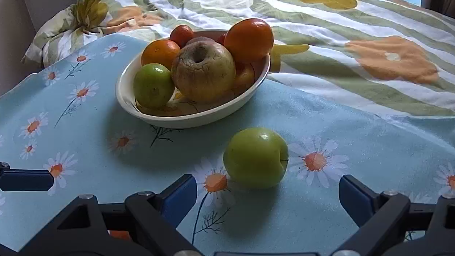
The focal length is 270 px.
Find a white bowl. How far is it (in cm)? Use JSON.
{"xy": [207, 115], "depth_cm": 26.4}
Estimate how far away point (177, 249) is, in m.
0.060
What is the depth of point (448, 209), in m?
0.075
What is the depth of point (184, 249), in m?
0.061
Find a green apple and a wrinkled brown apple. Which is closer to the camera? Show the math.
Green apple: pixel (255, 159), depth ≈ 21.2 cm
Wrinkled brown apple: pixel (203, 69), depth ≈ 27.5 cm
Depths: 21.2 < 27.5
Closer to the camera: green apple
